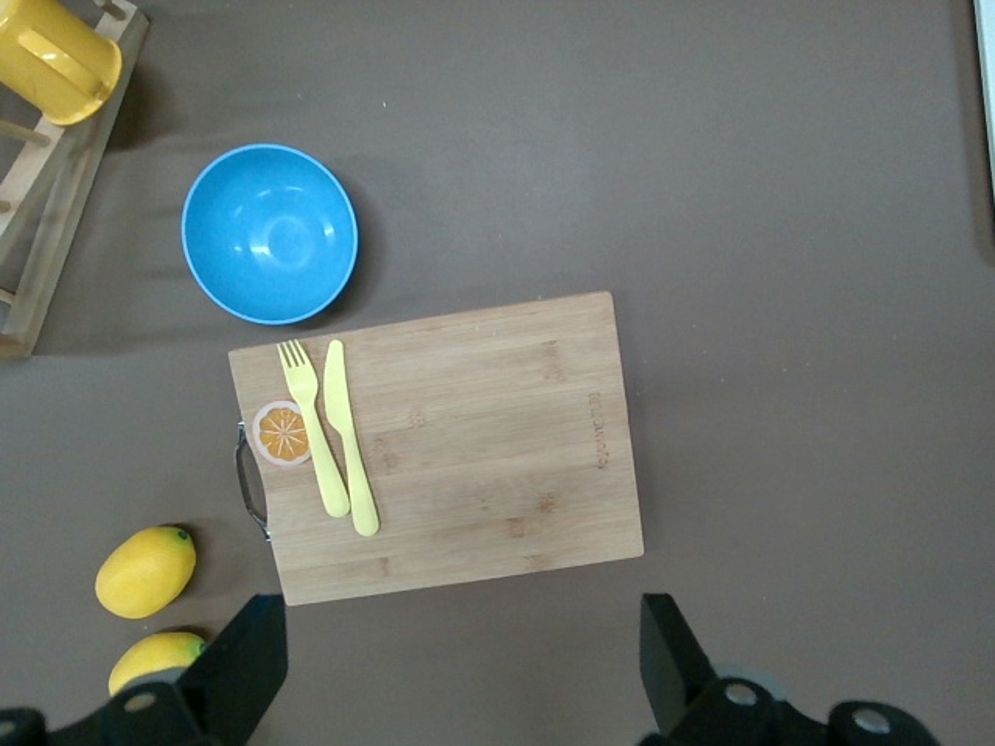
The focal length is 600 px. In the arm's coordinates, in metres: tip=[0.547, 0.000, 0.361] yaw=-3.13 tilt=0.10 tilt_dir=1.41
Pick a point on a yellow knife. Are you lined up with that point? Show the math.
Yellow knife: pixel (336, 387)
Where the gripper would land: (497, 377)
Offset right in the image ~ -0.136 m
Offset up in the image ~ -0.005 m
Image right, in the arm's axes = (cos(yaw), sin(yaw)) = (cos(-3.13), sin(-3.13)) = (-1.000, -0.012)
Image up, in the arm's axes = (-sin(yaw), cos(yaw)) = (0.012, -1.000)
Move = offset right * image right + offset up * image up = -0.136 * (-1.000, -0.012) + (-0.005) * (0.012, -1.000) = (0.136, 0.007) m
New position = tip + move = (0.547, 0.000) + (0.136, 0.007) = (0.683, 0.007) m
Distance to move = sqrt(0.136**2 + 0.007**2) = 0.136 m
Lined up (within 0.02 m)? 0.136 >= 0.02, so no
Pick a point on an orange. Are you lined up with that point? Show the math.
Orange: pixel (277, 426)
Where the gripper would land: (497, 377)
Offset right in the image ~ -0.188 m
Offset up in the image ~ -0.038 m
Image right, in the arm's axes = (cos(yaw), sin(yaw)) = (cos(-3.13), sin(-3.13)) = (-1.000, -0.012)
Image up, in the arm's axes = (-sin(yaw), cos(yaw)) = (0.012, -1.000)
Move = offset right * image right + offset up * image up = -0.188 * (-1.000, -0.012) + (-0.038) * (0.012, -1.000) = (0.188, 0.040) m
New position = tip + move = (0.547, 0.000) + (0.188, 0.040) = (0.735, 0.040) m
Distance to move = sqrt(0.188**2 + 0.040**2) = 0.192 m
Lined up (within 0.02 m)? 0.192 >= 0.02, so no
